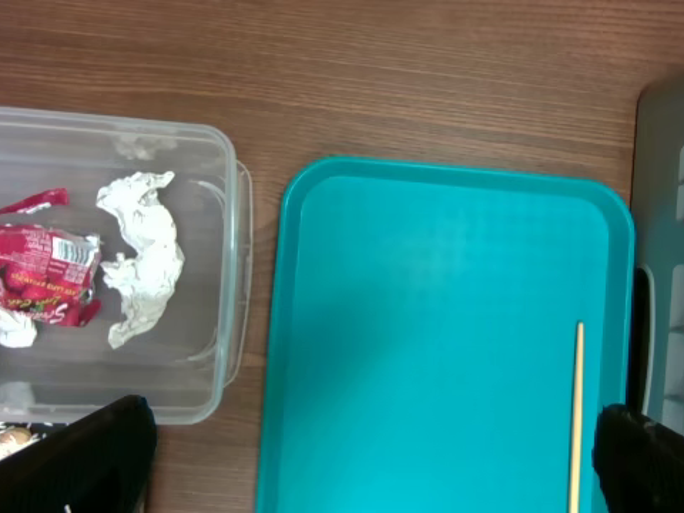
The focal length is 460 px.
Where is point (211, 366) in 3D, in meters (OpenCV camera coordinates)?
(-0.106, 0.091, 0.388)

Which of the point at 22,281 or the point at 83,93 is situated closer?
the point at 22,281

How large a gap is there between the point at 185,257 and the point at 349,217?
0.457 feet

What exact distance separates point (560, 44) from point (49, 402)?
52.9cm

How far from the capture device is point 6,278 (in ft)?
1.21

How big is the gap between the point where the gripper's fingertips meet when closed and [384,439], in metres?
0.32

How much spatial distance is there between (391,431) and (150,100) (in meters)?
0.34

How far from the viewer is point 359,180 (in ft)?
1.30

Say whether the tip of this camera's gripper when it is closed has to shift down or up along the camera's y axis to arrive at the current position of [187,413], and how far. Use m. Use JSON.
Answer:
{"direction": "down", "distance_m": 0.064}

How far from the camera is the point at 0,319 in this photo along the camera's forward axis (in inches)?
14.00

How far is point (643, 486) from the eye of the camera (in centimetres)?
7.6

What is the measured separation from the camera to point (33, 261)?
0.37 meters

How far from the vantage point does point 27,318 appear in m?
0.37

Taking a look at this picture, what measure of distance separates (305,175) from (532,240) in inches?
8.01

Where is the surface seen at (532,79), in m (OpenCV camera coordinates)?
(0.171, -0.160, 0.403)

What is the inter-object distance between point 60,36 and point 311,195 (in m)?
0.25

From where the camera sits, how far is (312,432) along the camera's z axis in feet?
1.28

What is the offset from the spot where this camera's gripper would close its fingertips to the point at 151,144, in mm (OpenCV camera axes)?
(-133, -109, 224)

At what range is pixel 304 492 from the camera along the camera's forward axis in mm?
388

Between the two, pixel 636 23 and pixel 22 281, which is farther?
pixel 636 23

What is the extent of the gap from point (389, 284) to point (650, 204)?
234 mm

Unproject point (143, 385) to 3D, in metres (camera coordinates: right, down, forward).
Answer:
(-0.161, 0.105, 0.388)

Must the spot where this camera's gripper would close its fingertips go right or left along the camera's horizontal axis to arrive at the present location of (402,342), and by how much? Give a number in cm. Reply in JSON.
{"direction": "right", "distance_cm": 4.6}

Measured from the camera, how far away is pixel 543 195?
15.58 inches
